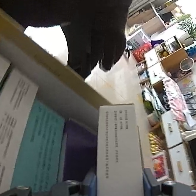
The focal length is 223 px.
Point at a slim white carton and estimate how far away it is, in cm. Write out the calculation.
Pixel: (119, 164)
Edges: (96, 168), (142, 168)
Span in the image = 142 - 96 = 46 px
Actual span ≈ 2.8 cm
Depth = focal length * actual span / span in the image = 223 * 2.8 / 46 = 13.6 cm
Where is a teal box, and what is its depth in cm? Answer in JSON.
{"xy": [42, 146], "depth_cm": 16.5}
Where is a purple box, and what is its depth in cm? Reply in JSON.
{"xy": [79, 152], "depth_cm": 19.5}
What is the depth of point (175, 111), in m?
2.436
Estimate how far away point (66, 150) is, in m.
0.183
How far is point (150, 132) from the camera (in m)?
2.567
